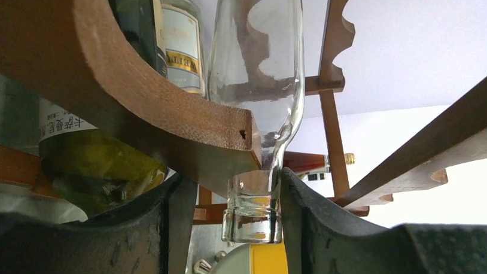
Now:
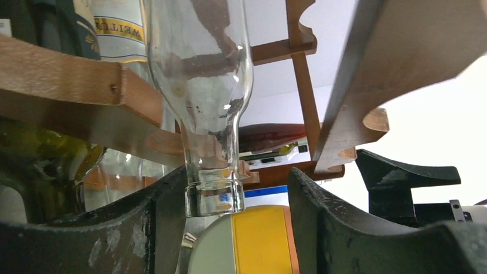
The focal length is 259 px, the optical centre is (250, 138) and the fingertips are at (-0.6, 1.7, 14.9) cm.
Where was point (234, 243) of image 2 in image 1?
out of view
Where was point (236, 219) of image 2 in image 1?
[255, 250]
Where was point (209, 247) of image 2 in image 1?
out of view
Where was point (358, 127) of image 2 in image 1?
[423, 178]
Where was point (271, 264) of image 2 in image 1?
out of view
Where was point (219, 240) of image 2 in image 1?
[236, 270]
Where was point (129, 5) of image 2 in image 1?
[188, 39]
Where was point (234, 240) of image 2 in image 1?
[251, 273]
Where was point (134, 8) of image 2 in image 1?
[191, 42]
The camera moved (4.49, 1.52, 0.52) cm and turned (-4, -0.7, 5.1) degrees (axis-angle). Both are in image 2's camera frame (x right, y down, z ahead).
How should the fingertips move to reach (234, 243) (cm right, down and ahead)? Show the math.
In image 1: out of view, so can't triangulate
Depth by eye: about 36.2 cm
Right of the camera = (x - centre x) * depth / focal length = (234 - 250) * 36.2 / 259 = -2.2 cm
Down from the camera = (y - centre y) * depth / focal length = (243 - 138) * 36.2 / 259 = 14.7 cm
Offset = (right, down, depth) - fingertips = (-2.2, 14.7, 36.2) - (-0.6, 1.7, 14.9) = (-1.6, 13.0, 21.3) cm
Between the fingers? no
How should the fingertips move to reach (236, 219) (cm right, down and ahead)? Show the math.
In image 1: (255, 250)
Lens distortion: small
With the camera's turn undone = (255, 250) rotated by (4, 0.7, -5.1) degrees = (267, 228)
Shift in x = 267 - 236 = 31 px
Pixels from centre = 267 - 250 = 17 px
Depth = (focal length * move right - pixels from centre * move ahead) / shift = (259 * 4.49 - 17 * 0.52) / 31 = (1162.91 - 8.84) / 31 = 1154.07 / 31 = 37.2 cm
Right of the camera = (x - centre x) * depth / focal length = (236 - 250) * 37.2 / 259 = -2.0 cm
Down from the camera = (y - centre y) * depth / focal length = (219 - 138) * 37.2 / 259 = 11.6 cm
Offset = (right, down, depth) - fingertips = (-2.0, 11.6, 37.2) - (-0.6, 1.7, 14.9) = (-1.4, 9.9, 22.3) cm
Between the fingers? no
